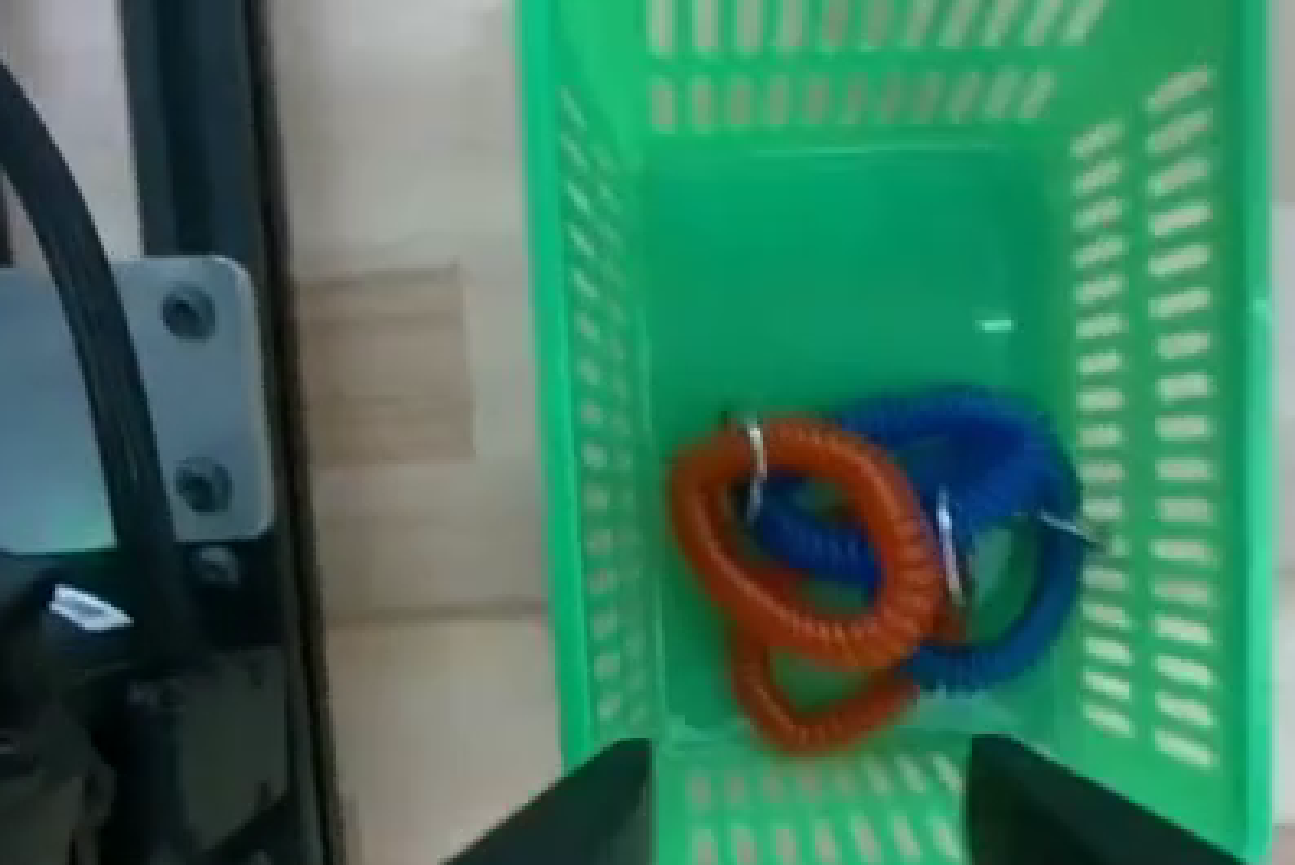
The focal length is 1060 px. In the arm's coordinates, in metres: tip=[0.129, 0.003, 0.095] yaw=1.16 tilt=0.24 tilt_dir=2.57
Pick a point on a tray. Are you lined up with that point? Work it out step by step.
Tray: pixel (598, 647)
Spot straight below the gripper: (757, 640)
Offset right in the picture ≈ -0.028 m
Offset up in the picture ≈ 0.003 m
Picture right, in the arm's axes = (cos(yaw), sin(yaw)) = (cos(1.16), sin(1.16)) = (0.399, 0.917)
Picture up, in the arm's axes = (-sin(yaw), cos(yaw)) = (-0.917, 0.399)
Move = offset right × picture right + offset up × picture up = -0.028 × (0.399, 0.917) + 0.003 × (-0.917, 0.399) = (-0.014, -0.024) m
New position = tip + move = (0.129, 0.003) + (-0.014, -0.024) = (0.115, -0.021) m
Distance to move = √((-0.014)² + (-0.024)²) = 0.028 m
Lined up (within 0.02 m)? 0.028 ≥ 0.02, so no
